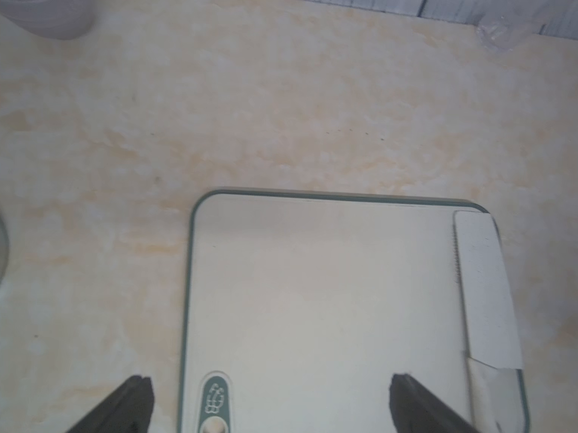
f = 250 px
Along where the gripper points, the separation between its tips and the board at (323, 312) is 6.1 in.
The knife sits 12.7 in from the camera.
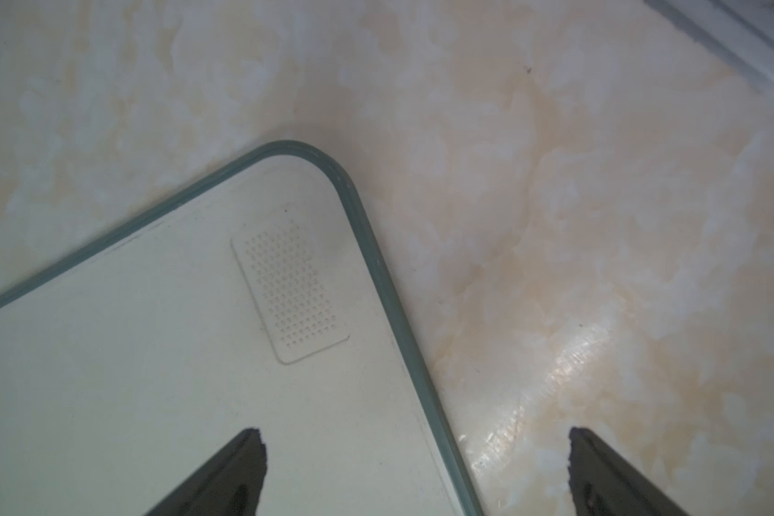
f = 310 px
Along where the gripper points, the separation between its tips and the cutting board at (129, 348) is 3.0 in.
